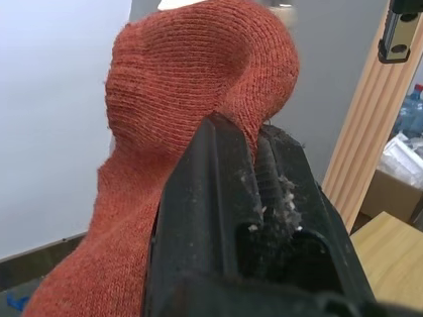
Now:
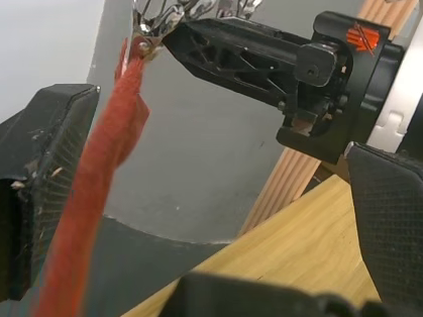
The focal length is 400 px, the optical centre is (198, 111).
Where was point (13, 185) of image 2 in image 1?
on the gripper
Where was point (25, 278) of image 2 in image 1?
on the gripper
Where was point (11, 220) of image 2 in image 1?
on the gripper
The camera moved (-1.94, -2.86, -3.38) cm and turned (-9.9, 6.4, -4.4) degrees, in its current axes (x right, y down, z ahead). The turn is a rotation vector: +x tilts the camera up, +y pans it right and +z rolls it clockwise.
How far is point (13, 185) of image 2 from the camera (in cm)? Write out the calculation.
Same point in image 1: it moves with the camera, so can't triangulate
Depth ≈ 6.2 cm
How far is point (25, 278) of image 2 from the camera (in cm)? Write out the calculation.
Same point in image 1: it moves with the camera, so can't triangulate
Depth ≈ 7.0 cm
